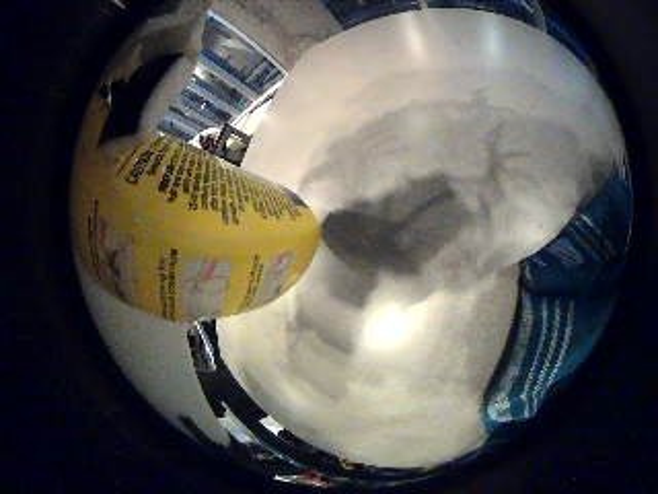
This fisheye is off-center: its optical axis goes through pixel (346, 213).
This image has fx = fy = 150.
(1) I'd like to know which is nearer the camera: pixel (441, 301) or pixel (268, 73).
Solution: pixel (441, 301)
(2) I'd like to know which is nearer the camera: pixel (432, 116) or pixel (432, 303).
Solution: pixel (432, 303)
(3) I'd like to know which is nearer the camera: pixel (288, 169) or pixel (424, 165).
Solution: pixel (424, 165)
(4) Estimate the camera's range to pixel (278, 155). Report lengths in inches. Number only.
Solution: 8.3
